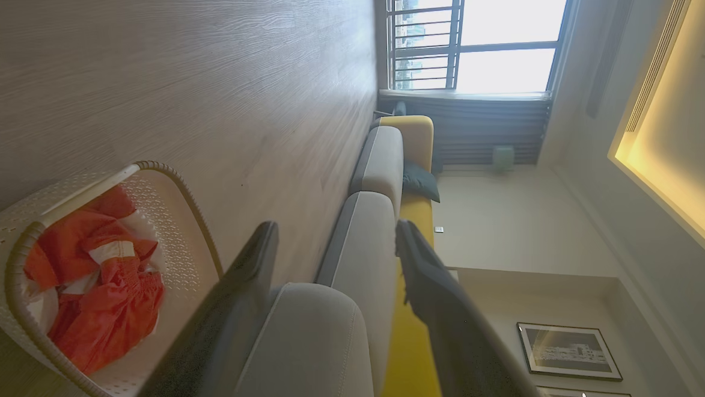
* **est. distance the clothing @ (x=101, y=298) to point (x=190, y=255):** 0.148 meters.
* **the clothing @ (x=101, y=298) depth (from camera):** 0.336 meters.
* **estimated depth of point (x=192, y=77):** 0.614 meters.
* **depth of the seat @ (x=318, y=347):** 0.673 meters.
